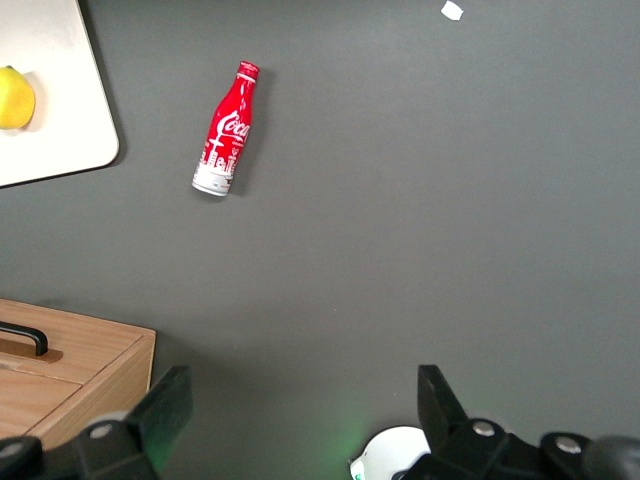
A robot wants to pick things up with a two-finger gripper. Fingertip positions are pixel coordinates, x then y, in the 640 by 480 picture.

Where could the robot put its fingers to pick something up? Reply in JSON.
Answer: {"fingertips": [[204, 135], [260, 123]]}

